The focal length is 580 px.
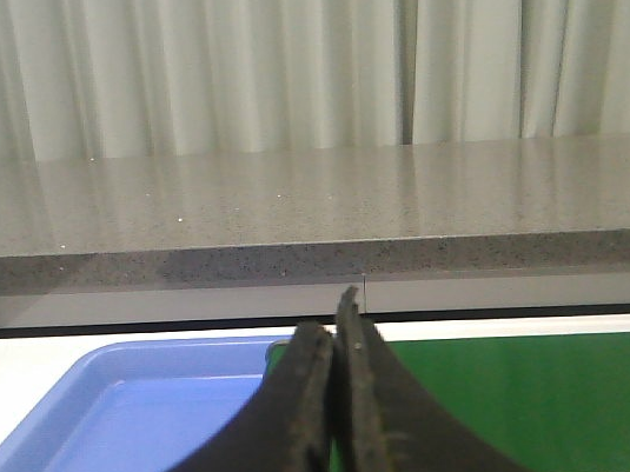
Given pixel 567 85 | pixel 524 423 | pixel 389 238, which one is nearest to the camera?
pixel 524 423

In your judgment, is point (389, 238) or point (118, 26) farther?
point (118, 26)

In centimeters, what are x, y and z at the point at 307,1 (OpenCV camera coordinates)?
(-1.3, -45.5, 112.0)

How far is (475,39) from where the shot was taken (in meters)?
1.132

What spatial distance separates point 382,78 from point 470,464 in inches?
45.93

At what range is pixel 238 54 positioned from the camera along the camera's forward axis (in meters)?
1.176

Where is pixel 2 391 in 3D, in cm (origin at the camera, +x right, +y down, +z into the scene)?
(-28.6, 14.2, 54.7)

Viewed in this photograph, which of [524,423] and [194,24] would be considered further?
[194,24]

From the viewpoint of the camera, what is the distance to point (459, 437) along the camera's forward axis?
75 mm

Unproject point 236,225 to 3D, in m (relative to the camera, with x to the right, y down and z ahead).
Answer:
(-0.094, -0.013, 0.688)

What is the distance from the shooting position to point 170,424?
1.570ft

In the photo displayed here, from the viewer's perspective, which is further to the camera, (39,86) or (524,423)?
(39,86)

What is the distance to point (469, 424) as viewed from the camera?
0.350 metres

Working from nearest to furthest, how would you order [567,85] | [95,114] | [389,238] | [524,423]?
[524,423] < [389,238] < [567,85] < [95,114]

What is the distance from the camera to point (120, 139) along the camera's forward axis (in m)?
1.234

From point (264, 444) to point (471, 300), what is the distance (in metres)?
0.581

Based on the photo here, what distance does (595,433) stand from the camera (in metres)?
0.324

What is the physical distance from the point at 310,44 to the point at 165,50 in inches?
11.55

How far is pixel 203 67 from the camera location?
1.196 m

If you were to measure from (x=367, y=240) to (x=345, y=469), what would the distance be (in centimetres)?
50.9

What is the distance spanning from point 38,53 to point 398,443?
1.288 m

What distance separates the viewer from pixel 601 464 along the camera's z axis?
0.986 feet

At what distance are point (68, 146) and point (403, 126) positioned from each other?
0.711 metres
